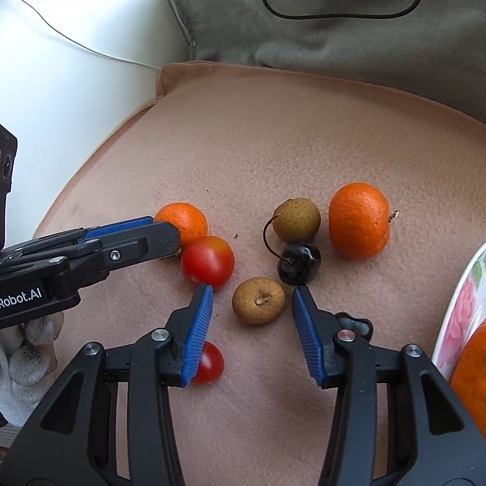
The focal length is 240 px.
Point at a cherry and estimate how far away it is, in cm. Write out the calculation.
Pixel: (299, 263)
Opposite edges: (292, 285), (306, 243)
Size in pixels = √((306 - 292)² + (285 - 243)²) = 44 px
Physical size ≈ 2.3 cm
Depth = focal length · physical size / size in pixels = 240 · 2.3 / 44 = 12.5 cm
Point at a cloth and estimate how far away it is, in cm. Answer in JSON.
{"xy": [286, 143], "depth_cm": 18.6}
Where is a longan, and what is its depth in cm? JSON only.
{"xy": [258, 300], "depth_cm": 10.9}
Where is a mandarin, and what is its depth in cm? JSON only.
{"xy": [185, 219], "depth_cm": 14.0}
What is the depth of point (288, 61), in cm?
22.2
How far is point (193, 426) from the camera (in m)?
0.09
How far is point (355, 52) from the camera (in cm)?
15.9
